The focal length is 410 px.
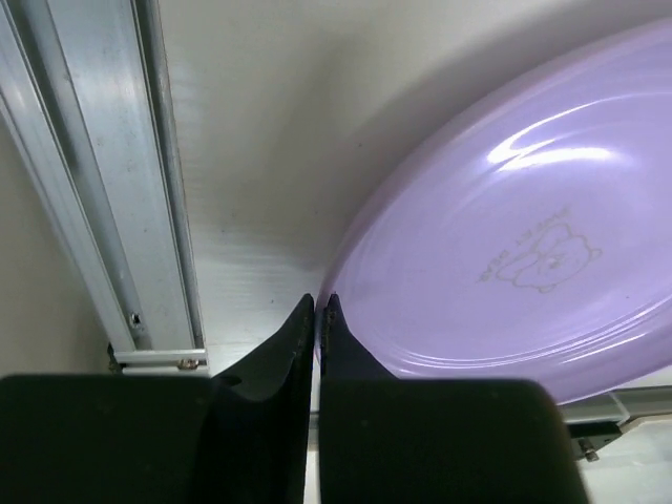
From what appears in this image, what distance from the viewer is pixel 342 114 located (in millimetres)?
111

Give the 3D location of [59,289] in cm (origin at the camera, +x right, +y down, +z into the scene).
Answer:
(-11.3, 1.4, 16.7)

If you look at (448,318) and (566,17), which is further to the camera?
(448,318)

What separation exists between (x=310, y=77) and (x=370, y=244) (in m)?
0.059

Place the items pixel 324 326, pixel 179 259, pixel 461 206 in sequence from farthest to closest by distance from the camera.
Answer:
pixel 179 259 → pixel 461 206 → pixel 324 326

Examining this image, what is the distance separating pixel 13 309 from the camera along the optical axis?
148mm

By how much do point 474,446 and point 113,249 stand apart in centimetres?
16.0

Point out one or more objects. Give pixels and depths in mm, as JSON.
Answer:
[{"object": "plate", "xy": [503, 232], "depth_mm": 149}, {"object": "aluminium rail", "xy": [95, 177], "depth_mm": 134}]

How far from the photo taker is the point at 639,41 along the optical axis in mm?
105

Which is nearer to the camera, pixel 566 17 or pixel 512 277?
pixel 566 17

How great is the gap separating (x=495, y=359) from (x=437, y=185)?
0.391 ft

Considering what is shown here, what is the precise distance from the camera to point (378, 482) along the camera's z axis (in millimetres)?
29

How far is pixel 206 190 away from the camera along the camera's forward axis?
0.403 feet

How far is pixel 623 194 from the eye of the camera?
5.76 inches

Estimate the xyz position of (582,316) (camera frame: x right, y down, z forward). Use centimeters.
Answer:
(11.9, 2.9, 19.7)

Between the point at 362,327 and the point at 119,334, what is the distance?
0.120 meters

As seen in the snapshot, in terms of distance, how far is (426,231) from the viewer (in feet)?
0.467

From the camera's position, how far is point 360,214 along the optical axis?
13.6 centimetres
